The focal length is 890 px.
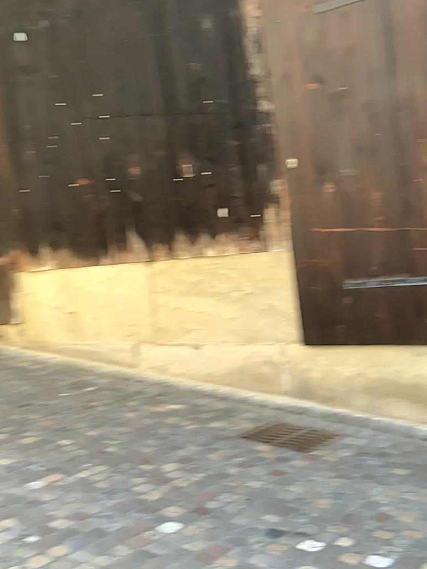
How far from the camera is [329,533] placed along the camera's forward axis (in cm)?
369

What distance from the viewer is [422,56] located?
15.3ft

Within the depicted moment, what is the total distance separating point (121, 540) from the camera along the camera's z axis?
371 centimetres

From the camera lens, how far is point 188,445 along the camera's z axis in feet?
15.9

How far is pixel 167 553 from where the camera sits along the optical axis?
3.57 m

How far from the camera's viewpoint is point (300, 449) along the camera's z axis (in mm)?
4737

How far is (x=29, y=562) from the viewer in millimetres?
3560
